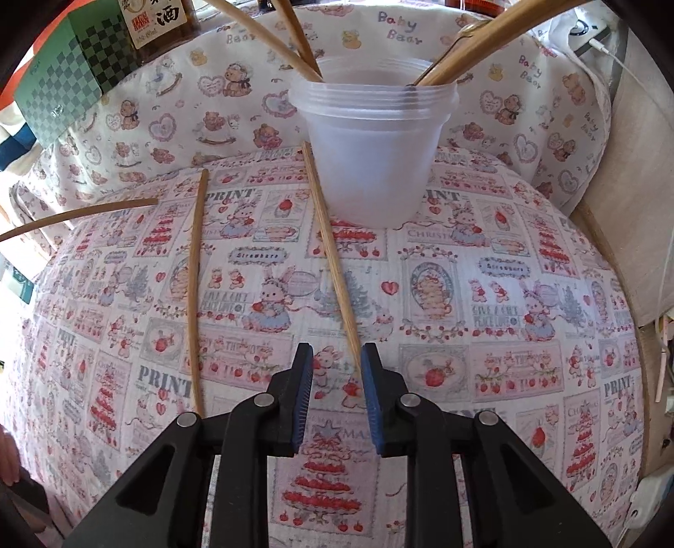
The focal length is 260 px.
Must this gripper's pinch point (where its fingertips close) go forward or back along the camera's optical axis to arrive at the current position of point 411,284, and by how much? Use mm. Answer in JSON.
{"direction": "forward", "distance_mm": 26}

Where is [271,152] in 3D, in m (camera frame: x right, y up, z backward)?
(-0.069, 0.137, -0.239)

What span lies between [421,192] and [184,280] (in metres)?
0.18

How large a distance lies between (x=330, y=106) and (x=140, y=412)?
0.22 meters

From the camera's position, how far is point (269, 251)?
0.580 feet

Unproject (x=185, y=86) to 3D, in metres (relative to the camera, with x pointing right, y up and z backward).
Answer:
(-0.145, 0.188, -0.159)

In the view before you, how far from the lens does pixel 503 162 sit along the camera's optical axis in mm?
223

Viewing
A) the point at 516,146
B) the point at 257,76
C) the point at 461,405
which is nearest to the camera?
the point at 461,405

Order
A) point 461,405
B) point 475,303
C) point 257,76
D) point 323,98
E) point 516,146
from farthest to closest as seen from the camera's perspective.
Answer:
point 516,146, point 257,76, point 475,303, point 461,405, point 323,98

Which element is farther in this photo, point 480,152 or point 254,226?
point 480,152

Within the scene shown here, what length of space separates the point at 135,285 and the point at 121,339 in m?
0.05

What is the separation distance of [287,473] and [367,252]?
143 millimetres

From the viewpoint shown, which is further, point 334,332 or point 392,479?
point 334,332

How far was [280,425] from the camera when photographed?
0.07 metres

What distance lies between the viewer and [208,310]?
157mm

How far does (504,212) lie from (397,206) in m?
0.10

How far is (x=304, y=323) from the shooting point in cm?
14.9

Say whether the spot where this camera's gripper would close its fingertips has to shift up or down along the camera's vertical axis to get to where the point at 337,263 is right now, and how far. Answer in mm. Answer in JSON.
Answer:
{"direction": "up", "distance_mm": 50}

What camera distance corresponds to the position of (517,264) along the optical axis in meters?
0.16

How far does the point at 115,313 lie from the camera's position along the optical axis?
163mm

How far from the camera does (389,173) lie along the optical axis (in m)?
0.13

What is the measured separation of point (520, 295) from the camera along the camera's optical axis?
14.4 cm

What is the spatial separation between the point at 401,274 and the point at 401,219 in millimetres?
42

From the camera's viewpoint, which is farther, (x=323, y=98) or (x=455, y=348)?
(x=455, y=348)

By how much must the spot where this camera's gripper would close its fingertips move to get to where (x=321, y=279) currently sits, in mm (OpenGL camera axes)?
(-11, 40, -33)

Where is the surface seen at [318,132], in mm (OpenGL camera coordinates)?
(-10, 81, -121)

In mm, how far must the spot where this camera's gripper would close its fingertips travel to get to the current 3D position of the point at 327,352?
12
